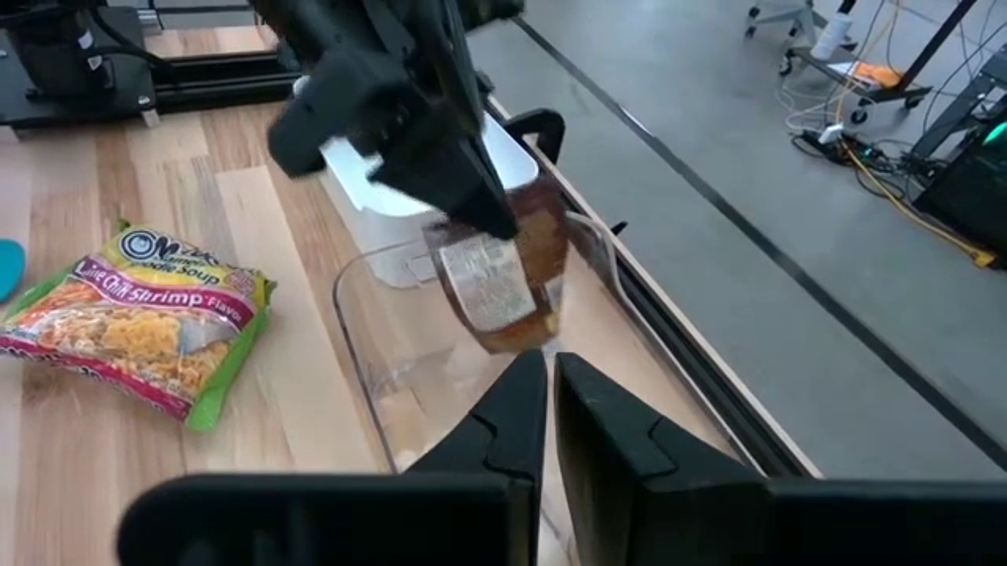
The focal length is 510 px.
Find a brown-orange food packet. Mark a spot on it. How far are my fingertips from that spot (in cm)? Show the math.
Where the fingertips would meet: at (552, 372), depth ≈ 10.9 cm
Brown-orange food packet: at (512, 282), depth ≈ 28.0 cm
Ahead = object depth - fingertip depth = 28.0 - 10.9 = 17.1 cm
Right of the fingertips ≈ -0.5 cm
Down from the fingertips ≈ -2.0 cm
Straight-line distance = √(ahead² + right² + down²) = √(17.1² + (-0.5)² + (-2.0)²) = 17.2 cm
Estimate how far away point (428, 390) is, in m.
0.350
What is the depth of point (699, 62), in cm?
301.0
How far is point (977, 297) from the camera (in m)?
1.931
